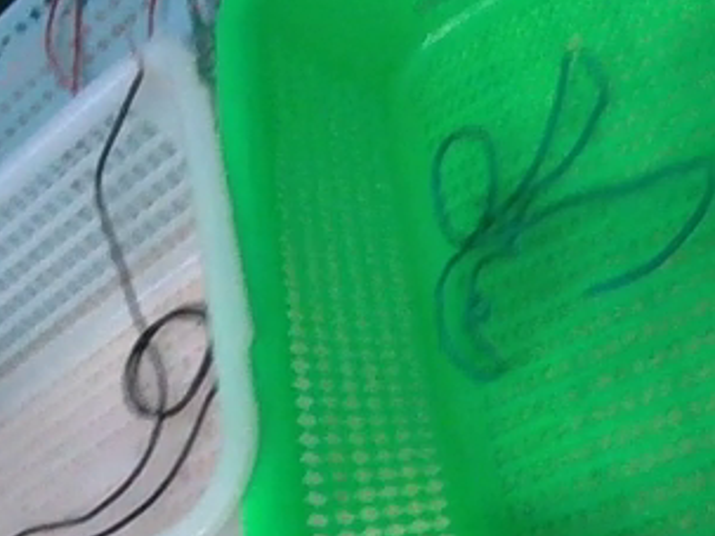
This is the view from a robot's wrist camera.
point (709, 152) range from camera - 354 millimetres
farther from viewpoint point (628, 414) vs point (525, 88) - point (525, 88)
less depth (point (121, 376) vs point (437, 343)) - point (437, 343)
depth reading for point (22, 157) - 466 millimetres
